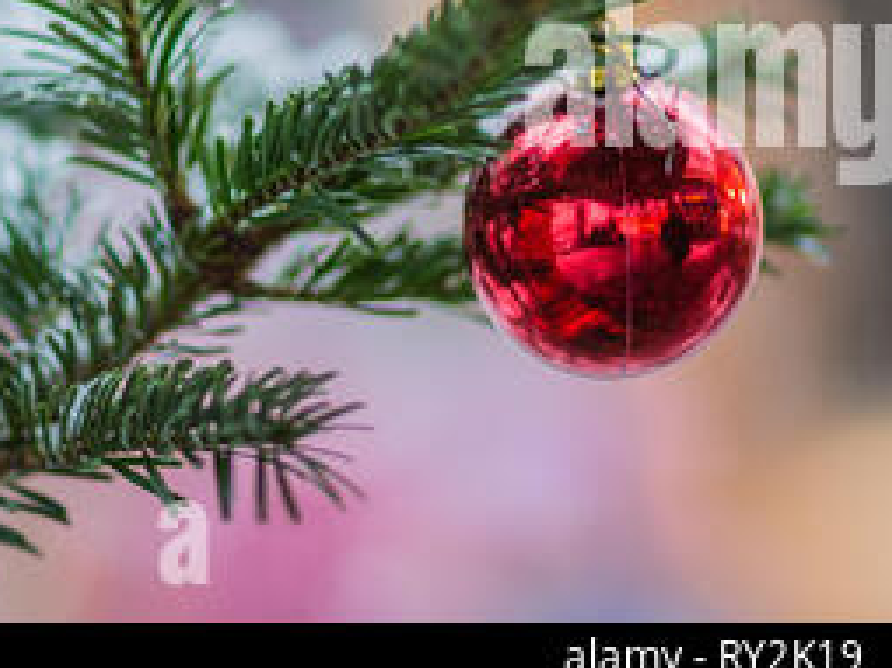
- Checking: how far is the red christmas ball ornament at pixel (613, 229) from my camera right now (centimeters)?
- ~48.4 centimeters
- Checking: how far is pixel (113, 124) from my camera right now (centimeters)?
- ~50.3 centimeters
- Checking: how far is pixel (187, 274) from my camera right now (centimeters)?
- ~50.8 centimeters
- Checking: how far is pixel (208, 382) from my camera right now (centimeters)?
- ~45.8 centimeters
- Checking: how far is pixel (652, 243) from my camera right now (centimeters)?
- ~48.4 centimeters
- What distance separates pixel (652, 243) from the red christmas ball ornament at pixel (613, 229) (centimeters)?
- ~0.8 centimeters
